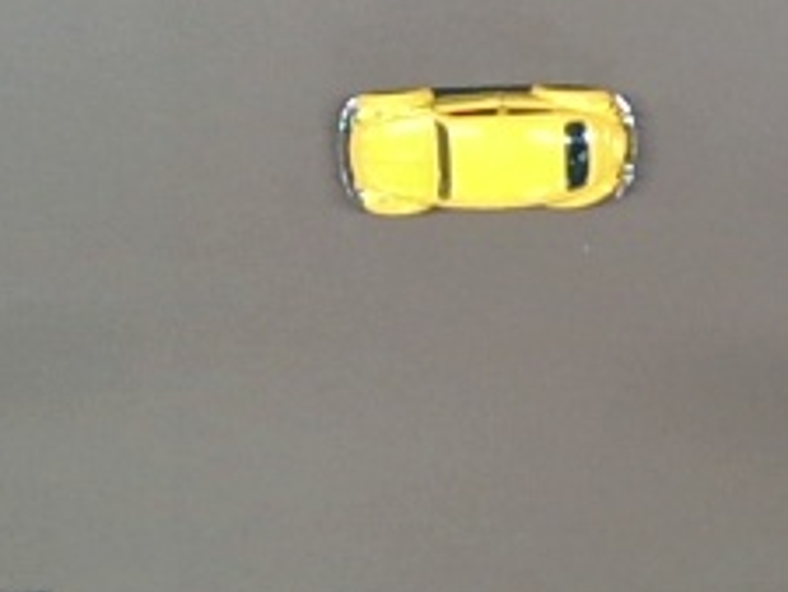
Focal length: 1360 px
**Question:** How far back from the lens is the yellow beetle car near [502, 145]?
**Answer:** ~49.7 centimetres.

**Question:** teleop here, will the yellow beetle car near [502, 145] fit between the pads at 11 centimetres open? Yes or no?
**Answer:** Yes.

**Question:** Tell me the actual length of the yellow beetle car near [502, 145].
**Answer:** ~11.1 centimetres.

